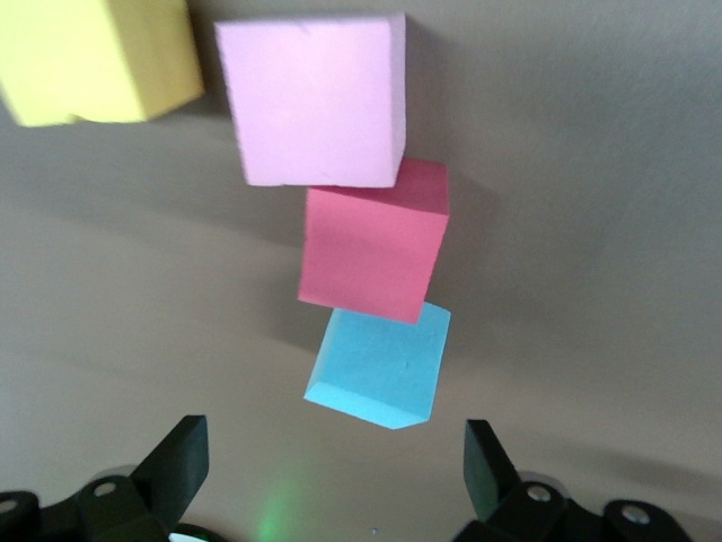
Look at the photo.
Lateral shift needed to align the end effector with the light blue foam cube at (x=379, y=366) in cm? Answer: right 1.8
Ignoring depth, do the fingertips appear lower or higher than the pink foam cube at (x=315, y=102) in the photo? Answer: lower
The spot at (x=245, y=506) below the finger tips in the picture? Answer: yes
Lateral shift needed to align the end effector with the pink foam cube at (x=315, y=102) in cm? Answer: left 0.8
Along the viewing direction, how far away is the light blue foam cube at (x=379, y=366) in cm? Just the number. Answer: 22.3
